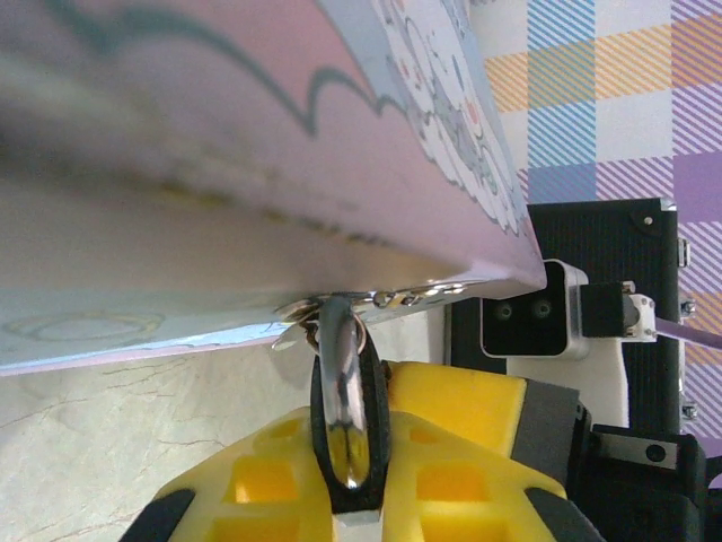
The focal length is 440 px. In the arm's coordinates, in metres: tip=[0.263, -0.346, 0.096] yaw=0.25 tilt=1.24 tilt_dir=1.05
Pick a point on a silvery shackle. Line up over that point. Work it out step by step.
Silvery shackle: at (329, 328)
Spot straight below the gripper: (107, 424)
Gap right in the picture ≈ -0.029 m (measured in the arm's xy plane; from this camera angle, the point appears right of the landing spot)
Gap up in the picture ≈ 0.018 m
Picture right, in the arm's axes = (cos(yaw), sin(yaw)) = (cos(0.25), sin(0.25)) = (0.969, 0.247)
Picture up, in the arm's axes = (-sin(yaw), cos(yaw)) = (-0.247, 0.969)
Move = gap right · picture right + gap up · picture up = -0.029 · (0.969, 0.247) + 0.018 · (-0.247, 0.969) = (-0.033, 0.010) m
Goal = tip + move = (0.263, -0.346) + (-0.033, 0.010) = (0.230, -0.336) m
Length of the move = √((-0.033)² + 0.010²) = 0.034 m
Lined up to begin with (within 0.02 m)? 0.034 ≥ 0.02, so no
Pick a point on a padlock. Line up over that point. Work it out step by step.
Padlock: at (345, 436)
Spot straight below the gripper: (107, 424)
Gap right in the picture ≈ -0.027 m (measured in the arm's xy plane; from this camera angle, the point appears right of the landing spot)
Gap up in the picture ≈ 0.002 m
Picture right, in the arm's axes = (cos(yaw), sin(yaw)) = (cos(0.25), sin(0.25)) = (0.969, 0.247)
Picture up, in the arm's axes = (-sin(yaw), cos(yaw)) = (-0.247, 0.969)
Move = gap right · picture right + gap up · picture up = -0.027 · (0.969, 0.247) + 0.002 · (-0.247, 0.969) = (-0.027, -0.005) m
Goal = tip + move = (0.263, -0.346) + (-0.027, -0.005) = (0.236, -0.351) m
Length of the move = √((-0.027)² + (-0.005)²) = 0.027 m
Lined up to begin with (within 0.02 m)? 0.027 ≥ 0.02, so no
